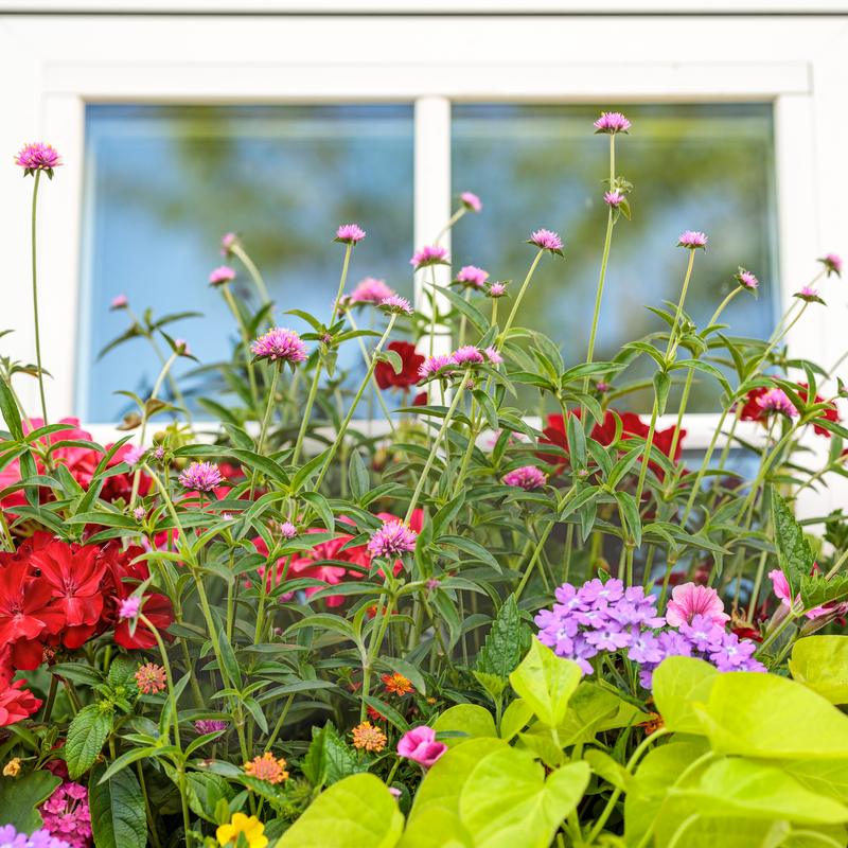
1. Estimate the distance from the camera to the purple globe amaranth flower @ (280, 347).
536 mm
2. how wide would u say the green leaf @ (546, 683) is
35 mm
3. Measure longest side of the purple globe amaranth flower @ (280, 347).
31 mm
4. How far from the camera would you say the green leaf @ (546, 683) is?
507 mm
